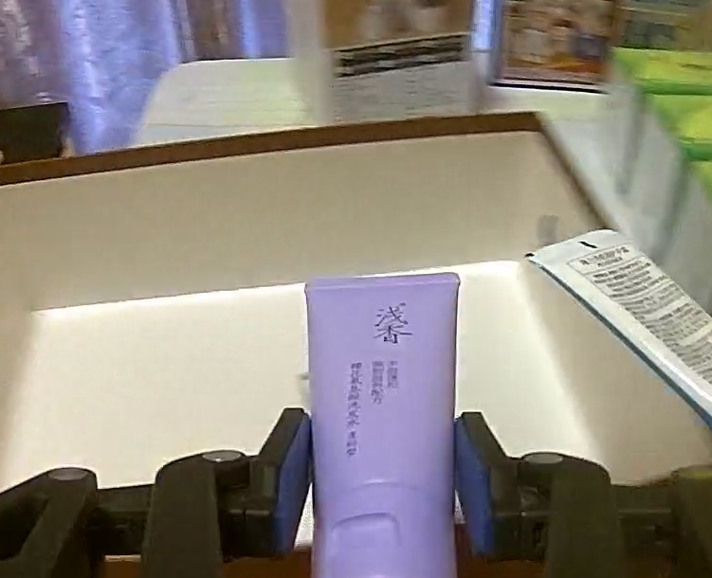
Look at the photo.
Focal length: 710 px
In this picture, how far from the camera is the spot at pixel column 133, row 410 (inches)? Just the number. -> 15.7
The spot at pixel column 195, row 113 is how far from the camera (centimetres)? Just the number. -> 63.9
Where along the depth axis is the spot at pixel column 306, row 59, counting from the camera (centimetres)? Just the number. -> 57.6
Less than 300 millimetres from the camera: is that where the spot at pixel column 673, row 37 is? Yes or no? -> no
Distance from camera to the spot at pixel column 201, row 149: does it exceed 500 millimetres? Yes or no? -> no
